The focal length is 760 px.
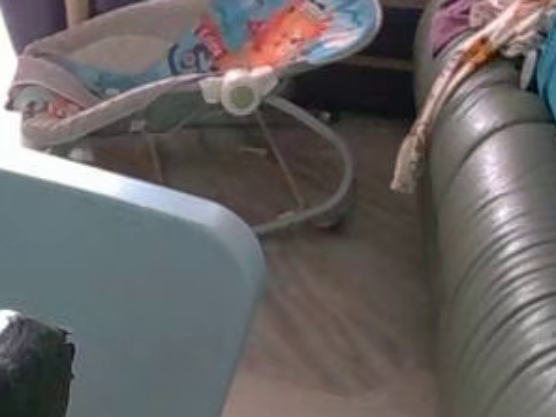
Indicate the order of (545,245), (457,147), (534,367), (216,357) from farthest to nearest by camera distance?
(457,147), (545,245), (534,367), (216,357)

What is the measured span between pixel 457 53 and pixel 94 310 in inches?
34.29

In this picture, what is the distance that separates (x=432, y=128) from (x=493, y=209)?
0.312 m

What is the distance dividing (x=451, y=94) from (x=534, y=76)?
0.132 meters

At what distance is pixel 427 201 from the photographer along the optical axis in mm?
1156

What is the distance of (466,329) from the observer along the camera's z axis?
31.20 inches

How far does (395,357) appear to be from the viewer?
1.203 metres

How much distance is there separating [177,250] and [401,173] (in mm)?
860

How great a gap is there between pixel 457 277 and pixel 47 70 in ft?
2.903

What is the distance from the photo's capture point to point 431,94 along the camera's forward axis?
3.817ft

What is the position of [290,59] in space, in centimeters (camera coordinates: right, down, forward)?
(1.9, -25.7, 137.5)

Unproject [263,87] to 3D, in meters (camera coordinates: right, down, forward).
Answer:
(-0.024, -0.190, 1.253)

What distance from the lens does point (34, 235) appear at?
377 millimetres

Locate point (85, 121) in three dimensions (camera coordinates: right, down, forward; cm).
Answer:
(-30.5, -13.5, 122.5)

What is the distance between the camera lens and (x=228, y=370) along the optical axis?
381 millimetres

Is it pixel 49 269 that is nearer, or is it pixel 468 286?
pixel 49 269

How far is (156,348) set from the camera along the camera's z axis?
1.263 ft

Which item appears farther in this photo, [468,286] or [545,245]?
[468,286]

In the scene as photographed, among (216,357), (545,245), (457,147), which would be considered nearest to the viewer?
(216,357)

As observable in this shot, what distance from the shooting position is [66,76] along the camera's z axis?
1426mm

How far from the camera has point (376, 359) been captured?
1196 millimetres

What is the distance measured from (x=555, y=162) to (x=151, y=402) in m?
0.601

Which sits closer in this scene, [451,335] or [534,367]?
[534,367]
